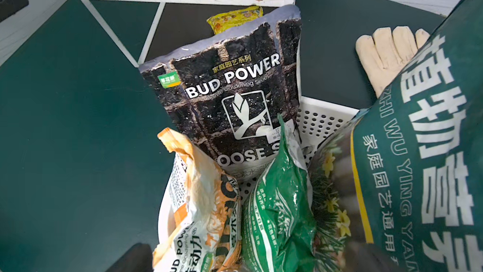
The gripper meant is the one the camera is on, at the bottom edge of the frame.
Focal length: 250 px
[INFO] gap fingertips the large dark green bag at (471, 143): 12.5 cm
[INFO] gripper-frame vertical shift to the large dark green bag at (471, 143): up: 2.1 cm
